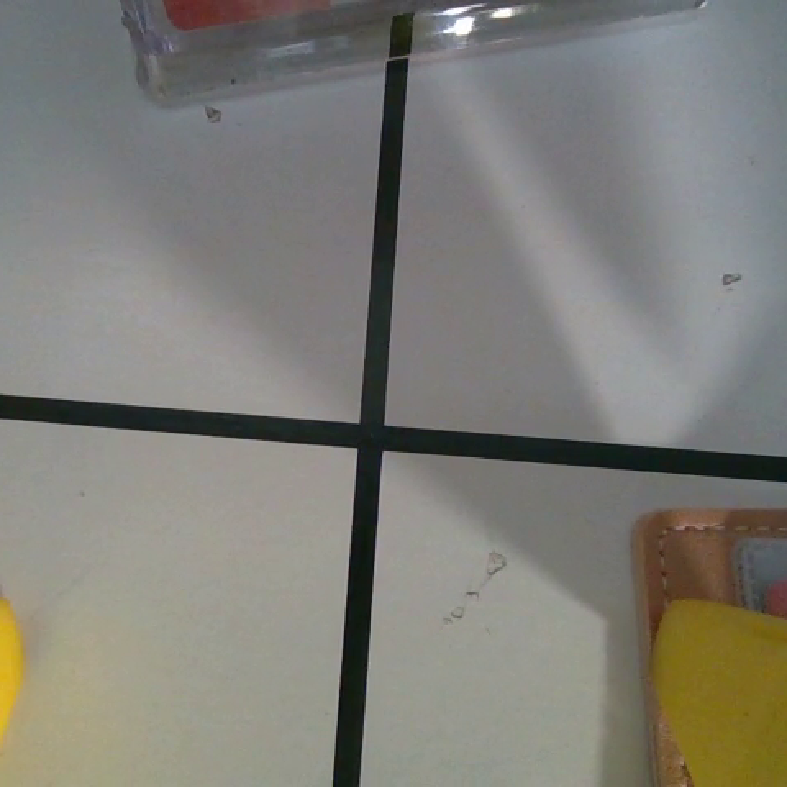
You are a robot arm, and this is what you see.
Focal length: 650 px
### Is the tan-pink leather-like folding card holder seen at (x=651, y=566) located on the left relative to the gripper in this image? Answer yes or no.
no

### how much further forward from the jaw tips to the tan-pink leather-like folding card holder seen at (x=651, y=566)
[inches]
The tan-pink leather-like folding card holder seen at (x=651, y=566): 0.3 in.

